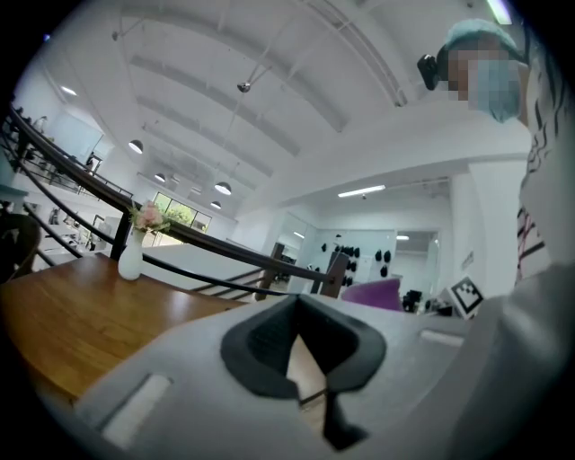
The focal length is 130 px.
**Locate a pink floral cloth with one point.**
Can't see any pink floral cloth

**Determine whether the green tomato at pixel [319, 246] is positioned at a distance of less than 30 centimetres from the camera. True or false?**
Can't see any green tomato

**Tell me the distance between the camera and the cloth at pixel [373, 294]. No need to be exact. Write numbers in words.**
Twenty-one centimetres

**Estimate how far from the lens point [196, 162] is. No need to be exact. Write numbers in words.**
Four hundred eighty centimetres

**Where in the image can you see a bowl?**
Not in the image

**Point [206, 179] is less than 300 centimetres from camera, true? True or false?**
False

